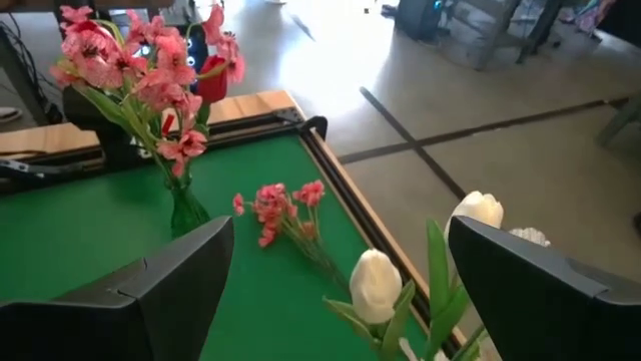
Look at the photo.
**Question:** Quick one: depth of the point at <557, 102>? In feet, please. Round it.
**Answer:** 9 ft

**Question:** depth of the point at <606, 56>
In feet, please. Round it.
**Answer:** 11 ft

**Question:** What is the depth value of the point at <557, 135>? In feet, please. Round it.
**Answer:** 8 ft

